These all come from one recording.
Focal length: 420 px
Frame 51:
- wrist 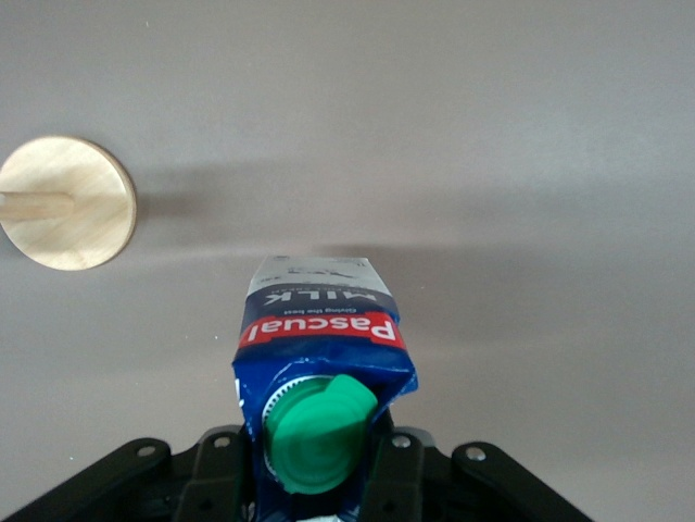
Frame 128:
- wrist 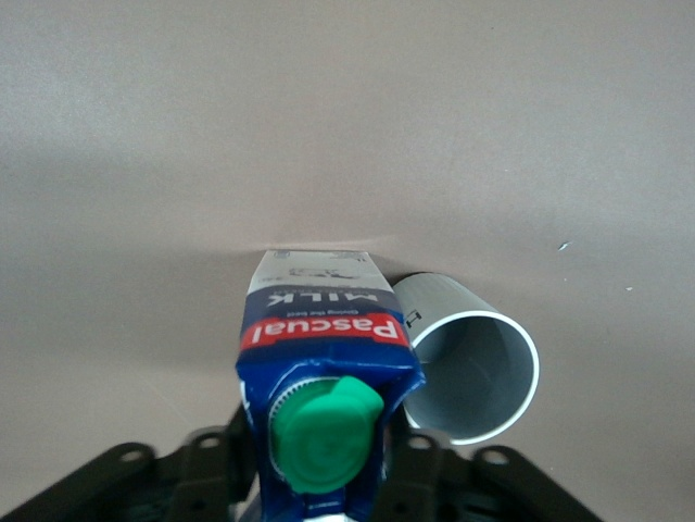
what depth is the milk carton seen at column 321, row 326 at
Approximately 14.1 centimeters.
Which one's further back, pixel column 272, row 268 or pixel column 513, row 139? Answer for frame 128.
Pixel column 513, row 139 sits farther back.
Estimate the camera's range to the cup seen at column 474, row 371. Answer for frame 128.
Close to 29.5 centimeters.
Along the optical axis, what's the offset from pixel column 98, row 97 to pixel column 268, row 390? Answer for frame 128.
Something like -14.8 centimeters.
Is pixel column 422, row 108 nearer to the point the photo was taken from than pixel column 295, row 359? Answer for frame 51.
no
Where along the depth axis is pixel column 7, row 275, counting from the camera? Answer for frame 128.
Depth: 29.1 centimeters.
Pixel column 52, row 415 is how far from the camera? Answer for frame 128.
The depth is 31.7 centimeters.
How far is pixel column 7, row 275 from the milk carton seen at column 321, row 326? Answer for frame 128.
Roughly 27.5 centimeters in a straight line.
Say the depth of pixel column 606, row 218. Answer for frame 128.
32.1 centimeters.
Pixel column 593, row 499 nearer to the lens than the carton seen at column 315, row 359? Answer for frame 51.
no
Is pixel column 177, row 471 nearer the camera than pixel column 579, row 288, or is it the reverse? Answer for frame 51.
Pixel column 177, row 471 is in front.
